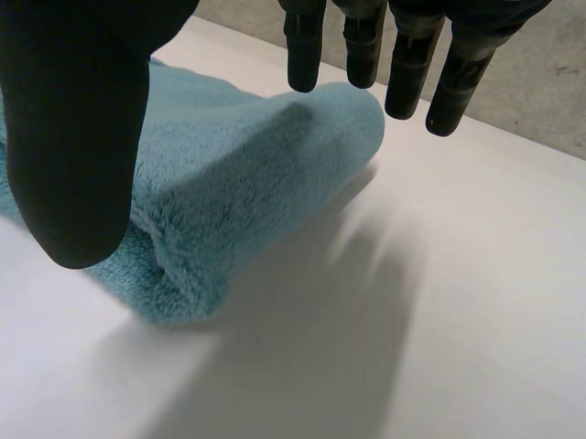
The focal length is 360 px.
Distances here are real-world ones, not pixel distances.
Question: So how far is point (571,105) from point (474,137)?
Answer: About 0.151 m apart.

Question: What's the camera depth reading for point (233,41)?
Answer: 0.676 m from the camera.

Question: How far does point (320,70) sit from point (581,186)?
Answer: They're about 0.442 m apart.

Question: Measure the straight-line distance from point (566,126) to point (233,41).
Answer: That's roughly 0.583 m.

